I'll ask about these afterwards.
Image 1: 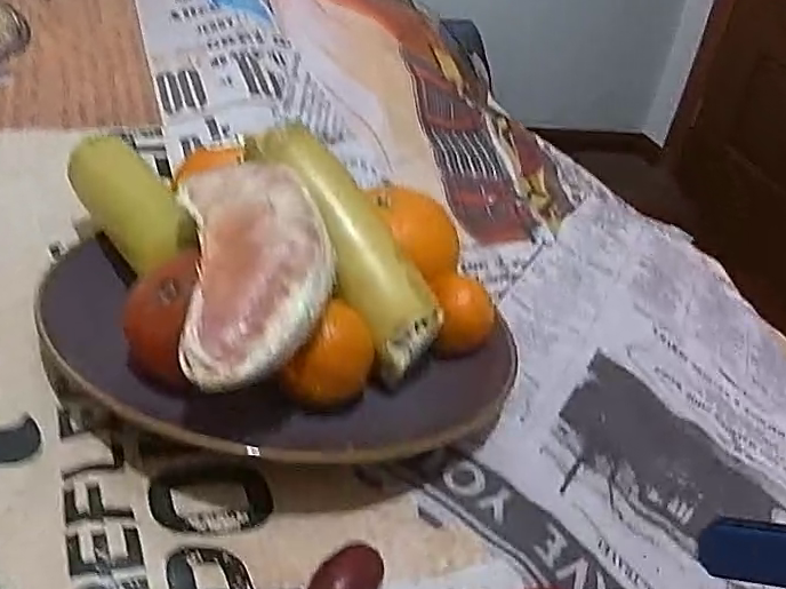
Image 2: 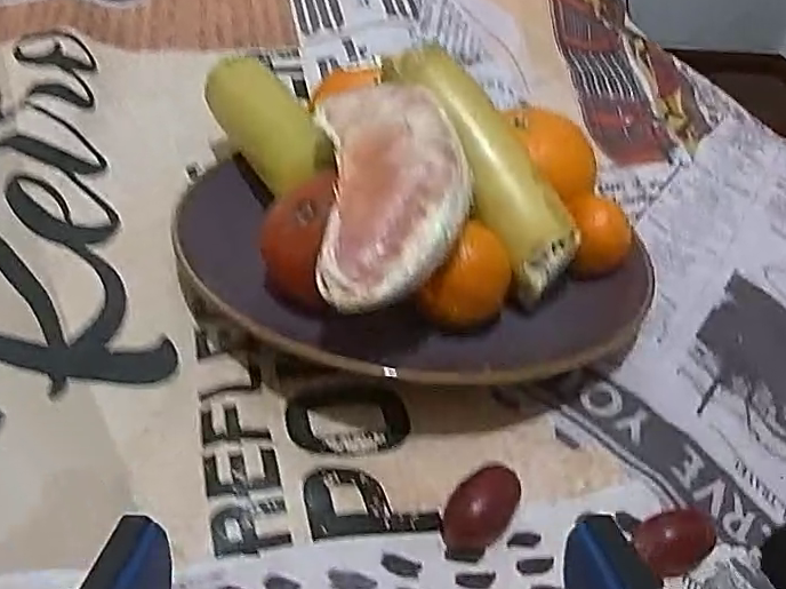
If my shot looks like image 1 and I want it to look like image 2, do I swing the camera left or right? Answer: left
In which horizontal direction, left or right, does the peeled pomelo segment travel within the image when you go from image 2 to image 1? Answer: left
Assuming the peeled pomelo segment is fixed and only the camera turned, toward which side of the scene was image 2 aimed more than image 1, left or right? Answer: left
